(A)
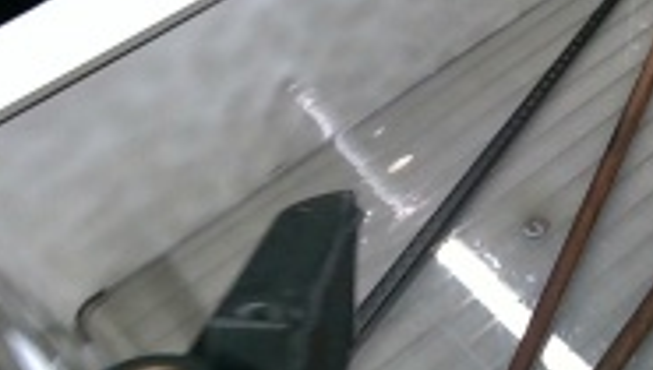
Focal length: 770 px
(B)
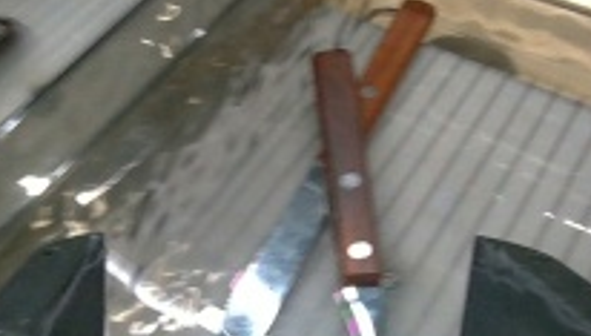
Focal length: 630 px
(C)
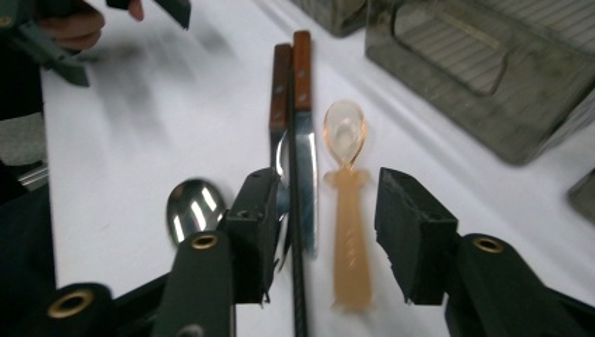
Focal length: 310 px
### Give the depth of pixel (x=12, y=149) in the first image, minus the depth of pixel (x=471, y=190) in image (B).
-1.5 inches

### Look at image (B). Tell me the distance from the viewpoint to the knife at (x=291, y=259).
8.8 inches

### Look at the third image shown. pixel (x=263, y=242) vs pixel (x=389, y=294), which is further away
Pixel (x=389, y=294)

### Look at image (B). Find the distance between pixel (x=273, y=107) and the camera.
10.5 inches

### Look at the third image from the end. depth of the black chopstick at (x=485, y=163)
9.7 inches

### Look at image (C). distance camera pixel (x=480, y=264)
2.4 inches

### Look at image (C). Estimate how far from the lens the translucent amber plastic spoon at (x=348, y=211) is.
6.5 inches

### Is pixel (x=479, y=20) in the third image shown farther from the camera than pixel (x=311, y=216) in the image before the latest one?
No

